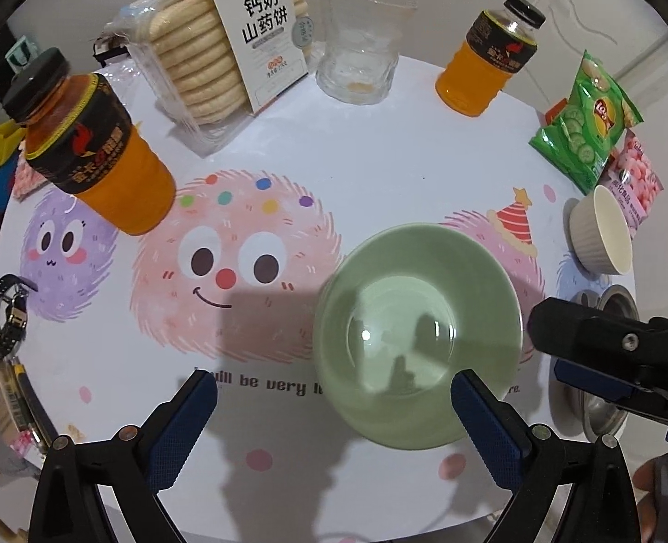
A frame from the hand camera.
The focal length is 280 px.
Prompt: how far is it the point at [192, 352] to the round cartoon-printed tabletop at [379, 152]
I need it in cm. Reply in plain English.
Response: Approximately 23.1 cm.

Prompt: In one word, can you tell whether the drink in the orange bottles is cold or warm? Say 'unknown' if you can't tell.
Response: Unknown

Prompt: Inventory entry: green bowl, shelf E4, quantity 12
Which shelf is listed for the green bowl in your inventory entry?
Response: Shelf E4

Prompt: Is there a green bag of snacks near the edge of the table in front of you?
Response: Yes, there is.

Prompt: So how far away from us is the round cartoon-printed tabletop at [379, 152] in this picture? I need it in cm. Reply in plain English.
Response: Close to 24.4 cm.

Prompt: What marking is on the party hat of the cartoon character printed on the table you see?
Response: Stripes

